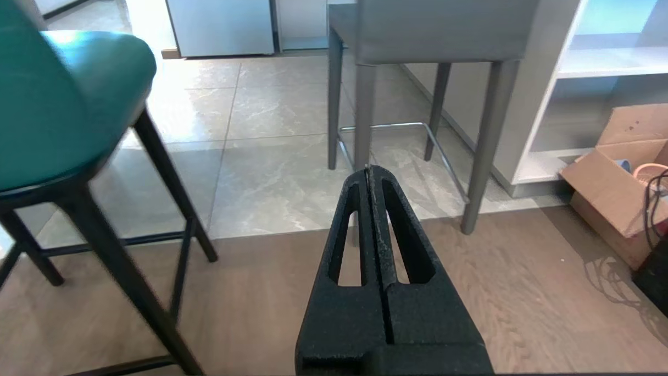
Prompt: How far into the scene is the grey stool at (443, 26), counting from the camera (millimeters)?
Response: Around 720 millimeters

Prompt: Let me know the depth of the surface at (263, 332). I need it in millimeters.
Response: Around 847 millimeters

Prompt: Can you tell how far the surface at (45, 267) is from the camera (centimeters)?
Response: Around 89.8 centimeters

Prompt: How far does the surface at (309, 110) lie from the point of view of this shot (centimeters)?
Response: Around 179.2 centimeters

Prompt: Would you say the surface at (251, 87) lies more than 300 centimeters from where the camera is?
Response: No

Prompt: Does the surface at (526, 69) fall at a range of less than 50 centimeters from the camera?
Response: No

